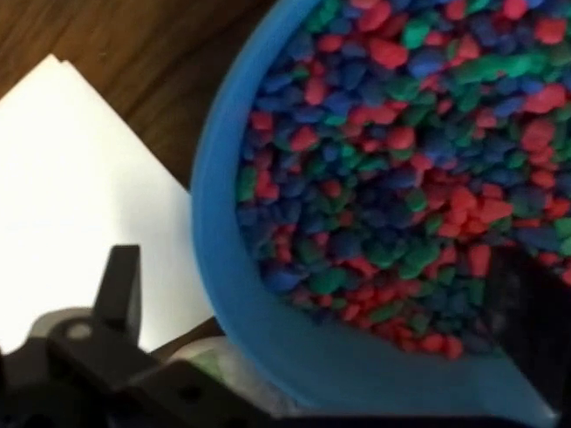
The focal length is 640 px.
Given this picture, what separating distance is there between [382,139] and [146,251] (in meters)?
0.108

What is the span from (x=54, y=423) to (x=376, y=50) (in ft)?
0.380

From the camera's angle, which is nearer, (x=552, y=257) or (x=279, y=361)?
(x=279, y=361)

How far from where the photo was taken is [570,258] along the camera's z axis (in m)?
0.221

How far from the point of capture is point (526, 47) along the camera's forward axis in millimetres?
175

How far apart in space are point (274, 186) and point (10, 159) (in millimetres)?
102

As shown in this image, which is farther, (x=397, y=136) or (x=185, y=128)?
(x=185, y=128)

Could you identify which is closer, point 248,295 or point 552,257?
point 248,295

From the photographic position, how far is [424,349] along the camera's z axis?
23.4 cm

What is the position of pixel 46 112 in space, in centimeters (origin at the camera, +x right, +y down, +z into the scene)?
(-8.3, -3.5, 21.3)

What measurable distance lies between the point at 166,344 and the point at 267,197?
0.118 meters

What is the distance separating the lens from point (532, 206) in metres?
0.217

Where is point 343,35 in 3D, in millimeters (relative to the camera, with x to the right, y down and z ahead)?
(15, -46, 168)

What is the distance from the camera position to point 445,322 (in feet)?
0.758

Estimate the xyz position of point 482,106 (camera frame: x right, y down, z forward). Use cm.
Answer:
(5.6, -3.1, 19.4)

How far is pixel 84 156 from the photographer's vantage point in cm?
22.4

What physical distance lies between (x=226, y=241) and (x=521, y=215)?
99 millimetres

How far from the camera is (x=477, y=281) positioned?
224 mm

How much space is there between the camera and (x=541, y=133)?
0.651 ft

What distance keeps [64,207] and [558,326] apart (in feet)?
0.558

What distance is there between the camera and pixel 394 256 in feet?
0.692
